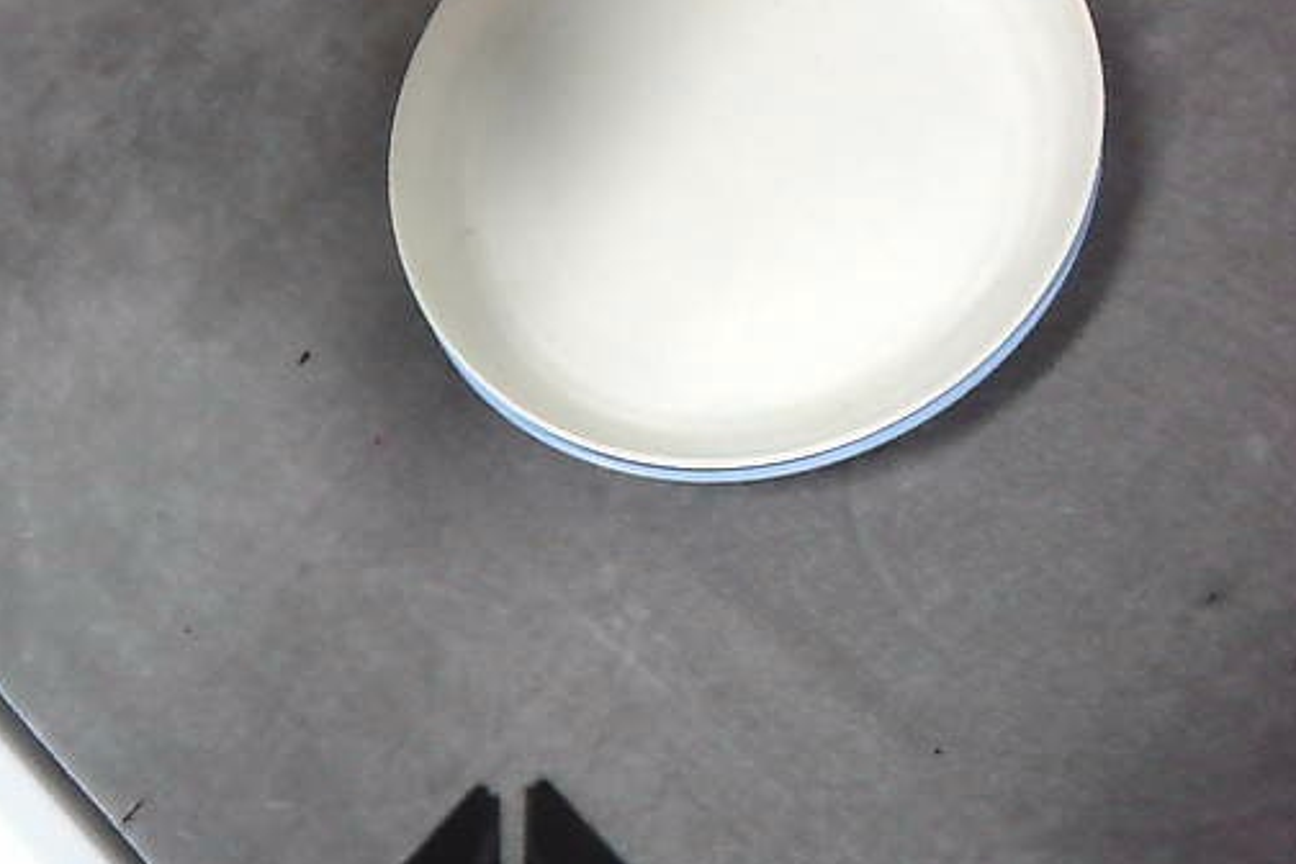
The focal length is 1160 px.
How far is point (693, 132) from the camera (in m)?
0.367
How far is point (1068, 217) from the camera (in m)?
0.309
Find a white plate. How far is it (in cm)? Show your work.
Pixel: (739, 194)
Opposite edges: (392, 205), (1089, 205)
Apparent span = 1089 - 392 = 697 px
Physical span ≈ 19.8 cm
Distance = focal length × physical span / apparent span = 1160 × 19.8 / 697 = 33.0 cm
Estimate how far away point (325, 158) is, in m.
0.413
